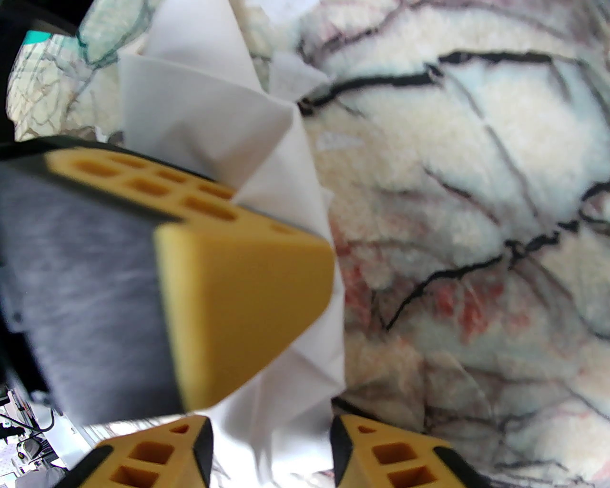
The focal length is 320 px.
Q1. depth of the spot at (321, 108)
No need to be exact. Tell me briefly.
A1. Close to 3 inches.

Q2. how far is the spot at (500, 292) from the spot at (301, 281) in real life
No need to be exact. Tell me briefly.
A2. About 2 inches, straight-line.

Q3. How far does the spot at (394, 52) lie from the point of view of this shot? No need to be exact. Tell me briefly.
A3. Close to 3 inches.

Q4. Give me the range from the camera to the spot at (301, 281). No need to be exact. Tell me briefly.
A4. Maybe 2 inches.

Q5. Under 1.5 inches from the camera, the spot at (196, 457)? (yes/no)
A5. No

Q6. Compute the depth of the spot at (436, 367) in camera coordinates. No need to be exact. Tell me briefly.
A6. About 3 inches from the camera.

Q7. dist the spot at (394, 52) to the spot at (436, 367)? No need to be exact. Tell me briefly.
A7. 3 inches

